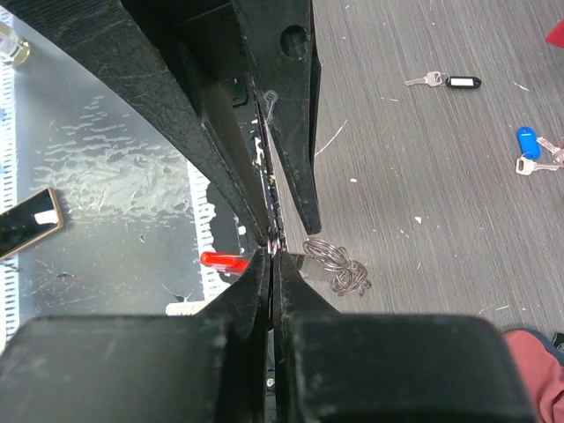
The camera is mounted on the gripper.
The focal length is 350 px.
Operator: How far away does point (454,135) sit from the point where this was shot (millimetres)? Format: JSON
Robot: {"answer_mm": 493}
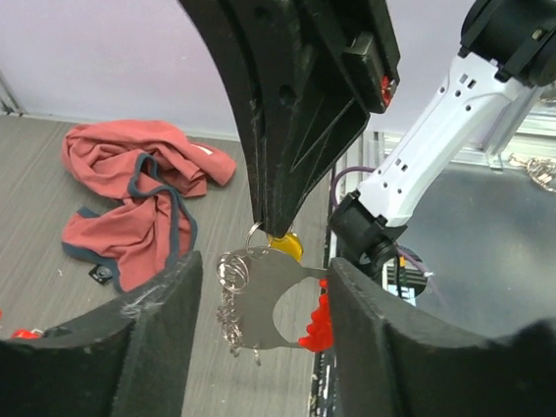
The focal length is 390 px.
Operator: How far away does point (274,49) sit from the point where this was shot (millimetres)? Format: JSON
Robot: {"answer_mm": 138}
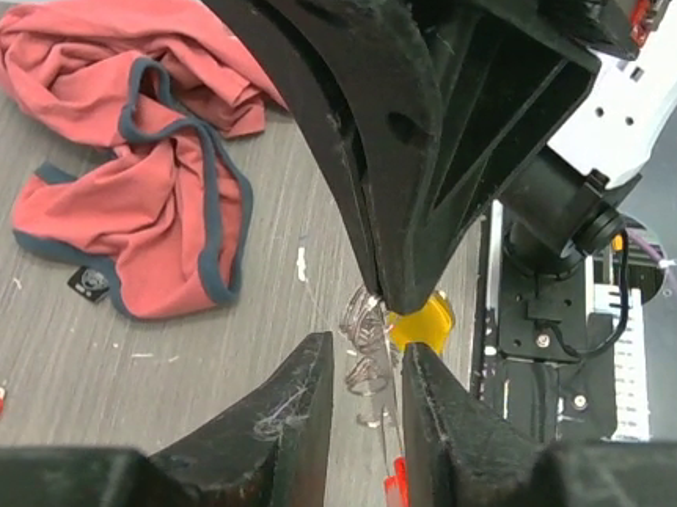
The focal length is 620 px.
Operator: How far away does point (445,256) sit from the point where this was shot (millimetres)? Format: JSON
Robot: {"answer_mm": 168}
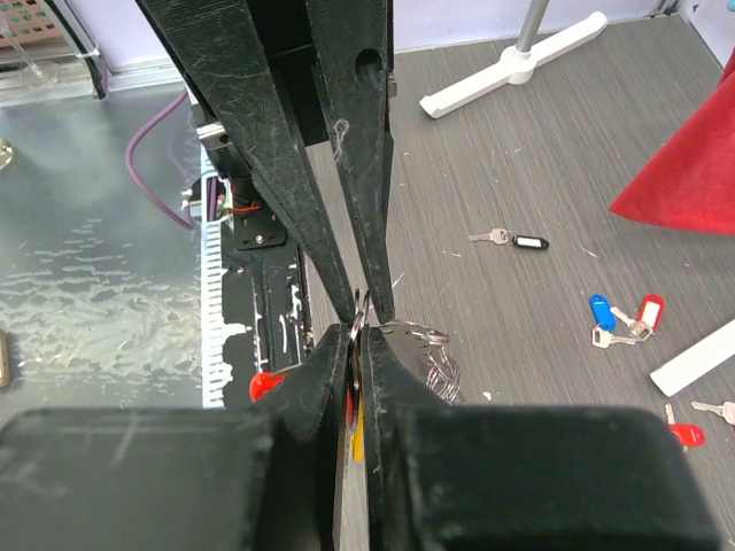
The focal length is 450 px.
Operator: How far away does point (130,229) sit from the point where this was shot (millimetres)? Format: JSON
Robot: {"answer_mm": 631}
